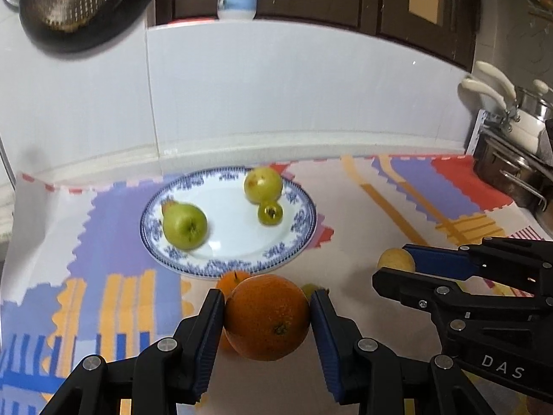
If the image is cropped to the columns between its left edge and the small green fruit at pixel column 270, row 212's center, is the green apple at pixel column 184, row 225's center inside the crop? yes
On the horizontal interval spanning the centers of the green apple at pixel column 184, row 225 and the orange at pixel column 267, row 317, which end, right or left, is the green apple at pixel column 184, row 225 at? left
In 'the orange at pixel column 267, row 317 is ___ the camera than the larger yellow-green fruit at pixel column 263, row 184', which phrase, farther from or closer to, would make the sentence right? closer to
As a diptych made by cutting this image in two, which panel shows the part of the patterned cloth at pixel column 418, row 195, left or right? right
